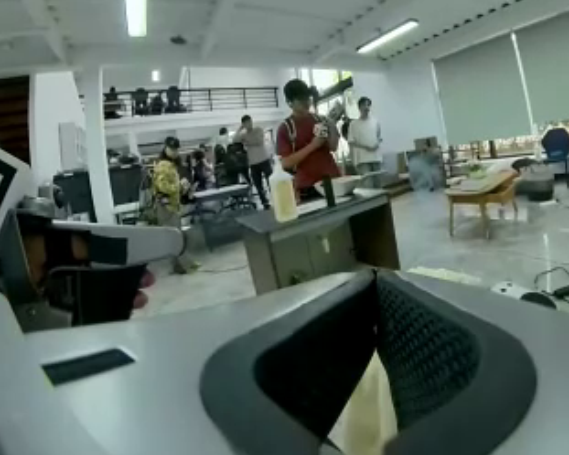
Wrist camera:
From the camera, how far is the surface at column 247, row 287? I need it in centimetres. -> 255.6 centimetres
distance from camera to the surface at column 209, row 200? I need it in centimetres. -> 396.1 centimetres
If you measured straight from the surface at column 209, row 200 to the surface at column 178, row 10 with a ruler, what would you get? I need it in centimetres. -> 239.2 centimetres
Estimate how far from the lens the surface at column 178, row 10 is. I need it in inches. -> 101.6 inches
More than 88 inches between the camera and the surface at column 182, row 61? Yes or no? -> Yes
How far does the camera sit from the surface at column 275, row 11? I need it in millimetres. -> 2797 millimetres
